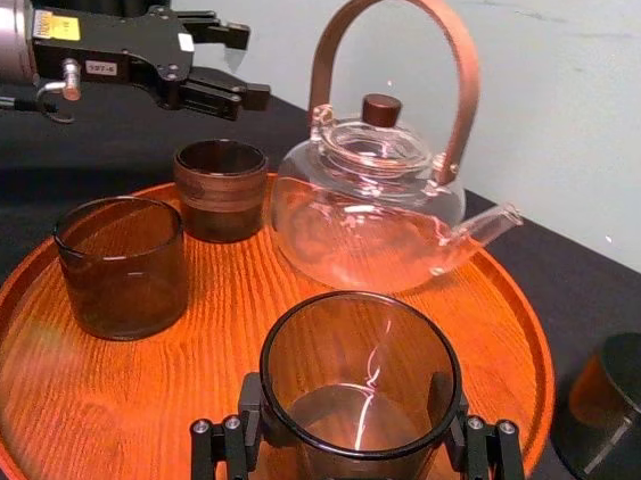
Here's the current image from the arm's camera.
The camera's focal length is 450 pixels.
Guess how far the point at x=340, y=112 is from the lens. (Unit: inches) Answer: 25.2 in
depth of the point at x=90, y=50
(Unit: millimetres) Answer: 308 mm
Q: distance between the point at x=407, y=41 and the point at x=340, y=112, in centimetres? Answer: 14.4 cm
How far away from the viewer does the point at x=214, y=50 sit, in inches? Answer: 34.2 in
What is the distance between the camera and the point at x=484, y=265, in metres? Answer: 0.354 m
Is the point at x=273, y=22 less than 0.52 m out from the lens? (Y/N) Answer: N
